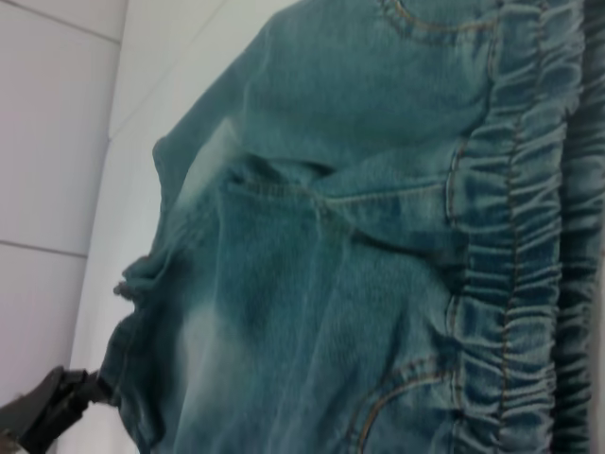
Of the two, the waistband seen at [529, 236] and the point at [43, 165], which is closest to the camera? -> the waistband seen at [529, 236]
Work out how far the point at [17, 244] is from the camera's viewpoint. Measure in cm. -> about 86.6 centimetres
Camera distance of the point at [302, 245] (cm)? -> about 34.2 centimetres
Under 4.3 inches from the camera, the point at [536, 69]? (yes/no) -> no
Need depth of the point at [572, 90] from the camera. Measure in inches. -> about 8.5 inches
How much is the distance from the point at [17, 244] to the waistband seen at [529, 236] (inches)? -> about 32.8 inches
